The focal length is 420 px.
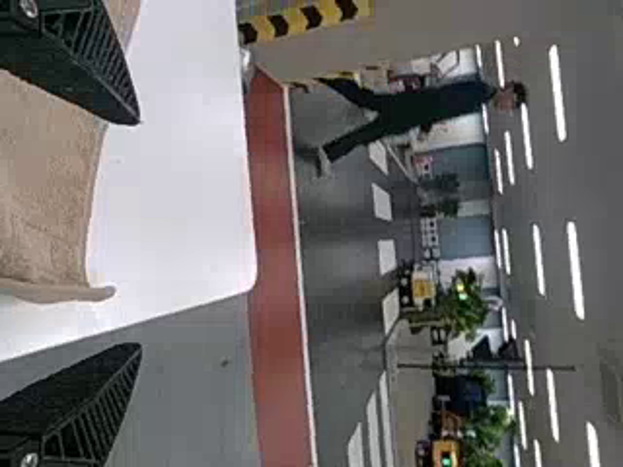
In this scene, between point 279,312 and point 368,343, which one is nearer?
point 279,312

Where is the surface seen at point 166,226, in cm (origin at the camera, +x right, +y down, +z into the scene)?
(-15.4, -0.7, 44.6)

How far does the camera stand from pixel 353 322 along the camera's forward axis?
4685 millimetres

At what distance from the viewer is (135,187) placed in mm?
406

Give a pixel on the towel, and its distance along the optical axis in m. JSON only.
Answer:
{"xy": [32, 176], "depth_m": 0.300}

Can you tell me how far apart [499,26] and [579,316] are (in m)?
4.842

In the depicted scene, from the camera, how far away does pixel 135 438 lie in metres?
1.442

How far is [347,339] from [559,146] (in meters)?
4.324

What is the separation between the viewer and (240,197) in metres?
0.607

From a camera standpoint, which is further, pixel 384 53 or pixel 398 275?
pixel 398 275

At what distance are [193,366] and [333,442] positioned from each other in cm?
226.7

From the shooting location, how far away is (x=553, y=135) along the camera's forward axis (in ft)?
20.727

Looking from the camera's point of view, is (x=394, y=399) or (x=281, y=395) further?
(x=394, y=399)

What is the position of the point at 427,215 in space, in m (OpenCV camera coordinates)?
(3.090, -0.494, 11.307)

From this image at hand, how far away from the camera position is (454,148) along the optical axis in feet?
35.487

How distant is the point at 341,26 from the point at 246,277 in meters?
2.149

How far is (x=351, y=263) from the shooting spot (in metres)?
4.889

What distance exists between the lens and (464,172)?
10914 millimetres
